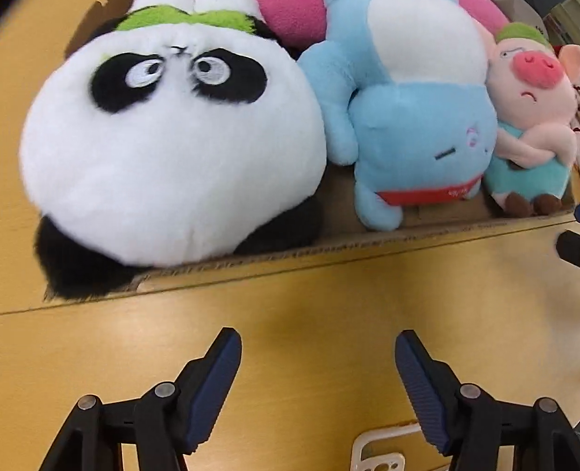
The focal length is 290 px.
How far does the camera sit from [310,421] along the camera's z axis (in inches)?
7.93

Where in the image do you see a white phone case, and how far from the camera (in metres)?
[377,466], 0.180 metres

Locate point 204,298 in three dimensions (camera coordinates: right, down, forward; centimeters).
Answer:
(-6.8, 4.9, 21.7)

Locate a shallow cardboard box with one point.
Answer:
[316,255]

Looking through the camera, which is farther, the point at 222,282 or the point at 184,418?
the point at 222,282

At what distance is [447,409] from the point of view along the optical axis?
0.062 meters

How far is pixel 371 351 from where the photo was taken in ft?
0.710

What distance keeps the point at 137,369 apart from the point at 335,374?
0.549 ft

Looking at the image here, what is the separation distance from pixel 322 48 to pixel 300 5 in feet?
0.192

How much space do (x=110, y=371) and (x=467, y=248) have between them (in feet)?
1.144

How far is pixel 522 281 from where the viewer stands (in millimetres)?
228

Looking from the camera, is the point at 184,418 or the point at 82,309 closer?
the point at 184,418

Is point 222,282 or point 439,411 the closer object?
point 439,411

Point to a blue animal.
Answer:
[415,119]

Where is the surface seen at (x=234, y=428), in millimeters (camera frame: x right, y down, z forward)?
(-50, 157, 195)

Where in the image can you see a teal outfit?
(534, 180)

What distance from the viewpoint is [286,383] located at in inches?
8.16

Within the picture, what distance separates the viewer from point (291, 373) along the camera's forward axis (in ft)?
0.687

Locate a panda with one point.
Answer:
(167, 152)

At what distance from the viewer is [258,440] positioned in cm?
19.4

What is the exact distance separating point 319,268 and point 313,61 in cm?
15.4

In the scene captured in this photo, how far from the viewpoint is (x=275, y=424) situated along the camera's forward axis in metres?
0.199
